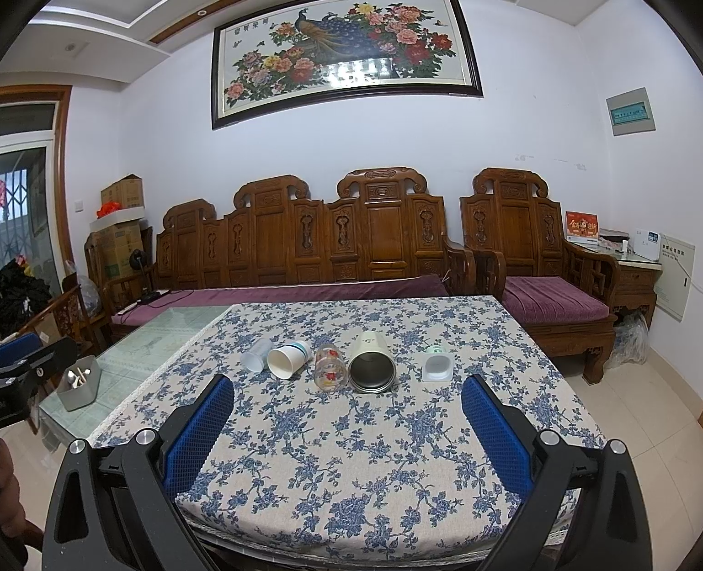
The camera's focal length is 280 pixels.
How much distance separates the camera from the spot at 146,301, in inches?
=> ~62.7in
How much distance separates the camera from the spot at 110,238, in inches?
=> ~59.9in
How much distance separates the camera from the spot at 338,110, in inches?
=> ~59.8in
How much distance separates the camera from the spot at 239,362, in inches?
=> ~25.6in
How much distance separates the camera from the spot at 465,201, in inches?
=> ~59.8in
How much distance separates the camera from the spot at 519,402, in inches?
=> ~16.5in
